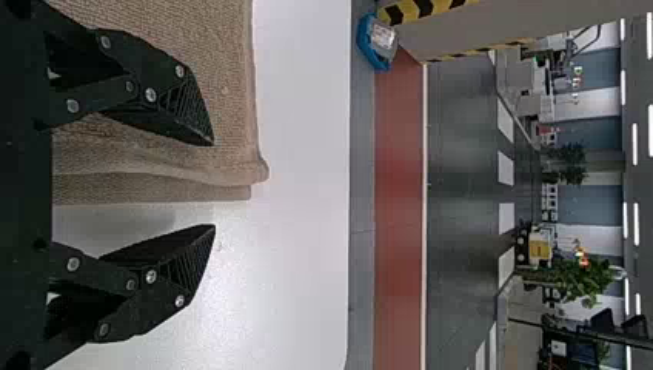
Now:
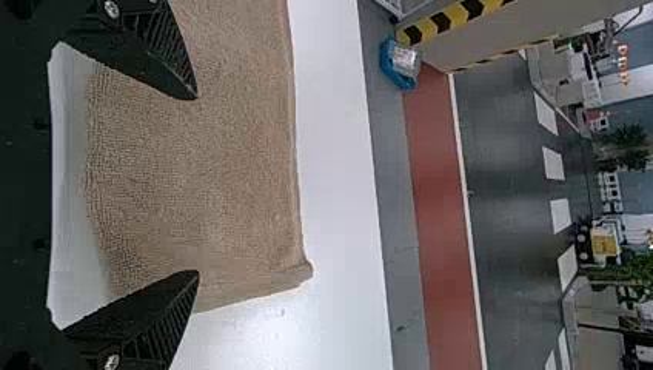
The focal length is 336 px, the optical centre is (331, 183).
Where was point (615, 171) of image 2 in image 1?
[556, 184]
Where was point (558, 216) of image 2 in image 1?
[504, 218]
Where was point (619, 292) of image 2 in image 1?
[545, 292]
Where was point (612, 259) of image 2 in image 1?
[544, 262]
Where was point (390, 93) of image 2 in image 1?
[364, 71]
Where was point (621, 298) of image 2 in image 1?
[545, 298]
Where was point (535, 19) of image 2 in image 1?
[513, 19]
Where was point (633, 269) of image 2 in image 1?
[560, 272]
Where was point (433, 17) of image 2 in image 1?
[416, 0]
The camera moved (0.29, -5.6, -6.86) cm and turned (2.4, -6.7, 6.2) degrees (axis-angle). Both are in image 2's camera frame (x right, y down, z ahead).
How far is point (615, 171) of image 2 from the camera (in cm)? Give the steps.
In image 1: (556, 184)
Lens distortion: small
Without the rotation = (556, 184) rotated by (-2.4, 6.7, -6.2) degrees = (617, 170)
Shift in x = 617 - 615 = 2 px, too small to triangulate
Depth by eye: about 1157.3 cm
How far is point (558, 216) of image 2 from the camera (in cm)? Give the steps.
In image 1: (504, 218)
Lens distortion: small
Without the rotation = (504, 218) rotated by (-2.4, 6.7, -6.2) degrees = (562, 213)
Shift in x = 562 - 558 = 4 px, too small to triangulate
Depth by eye: about 596.1 cm
